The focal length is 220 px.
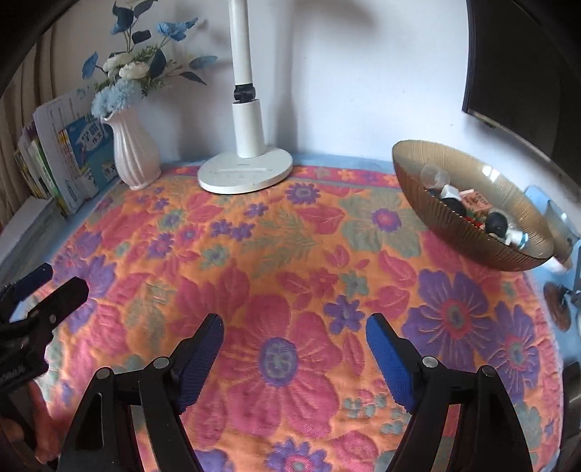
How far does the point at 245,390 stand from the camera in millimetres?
133

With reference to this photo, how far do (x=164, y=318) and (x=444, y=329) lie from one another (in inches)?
9.71

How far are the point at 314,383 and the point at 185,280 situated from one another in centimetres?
14.9

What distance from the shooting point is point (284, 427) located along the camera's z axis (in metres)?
0.115

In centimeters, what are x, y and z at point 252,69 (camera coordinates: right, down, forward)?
(-7.5, -34.9, 30.1)

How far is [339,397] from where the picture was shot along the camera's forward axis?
0.129m

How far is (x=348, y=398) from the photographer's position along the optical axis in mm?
127

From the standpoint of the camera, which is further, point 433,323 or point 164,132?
point 164,132

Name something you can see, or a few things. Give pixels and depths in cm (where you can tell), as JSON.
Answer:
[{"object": "flowered cloth", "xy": [275, 261], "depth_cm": 21.5}, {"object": "amber ribbed glass bowl", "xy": [450, 217]}, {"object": "dark TV", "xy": [526, 65]}]

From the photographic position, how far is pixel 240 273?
205 mm

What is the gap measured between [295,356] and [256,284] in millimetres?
74

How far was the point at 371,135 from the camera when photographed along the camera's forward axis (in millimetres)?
375

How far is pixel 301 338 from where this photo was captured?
16.1 centimetres

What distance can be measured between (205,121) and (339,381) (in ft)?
1.634

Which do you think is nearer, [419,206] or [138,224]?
[419,206]

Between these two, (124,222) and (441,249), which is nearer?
(441,249)

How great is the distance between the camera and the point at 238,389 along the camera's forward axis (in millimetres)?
133

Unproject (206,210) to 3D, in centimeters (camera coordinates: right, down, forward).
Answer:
(-11.5, -6.3, 27.8)
